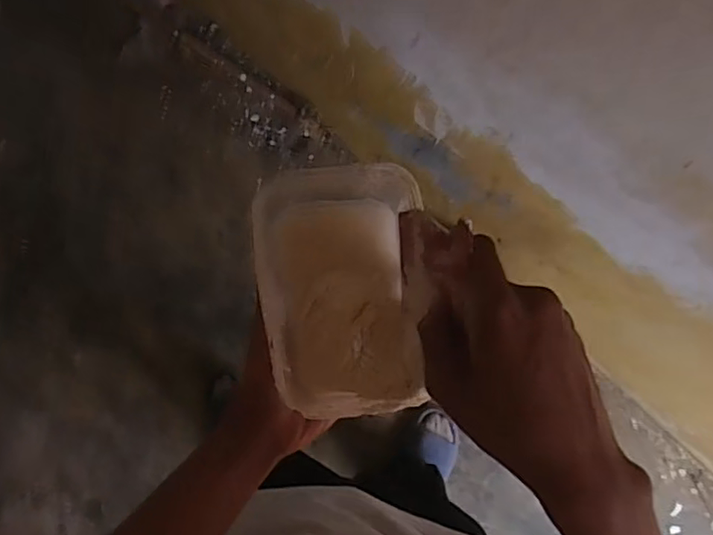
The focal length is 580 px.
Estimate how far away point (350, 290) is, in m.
0.395
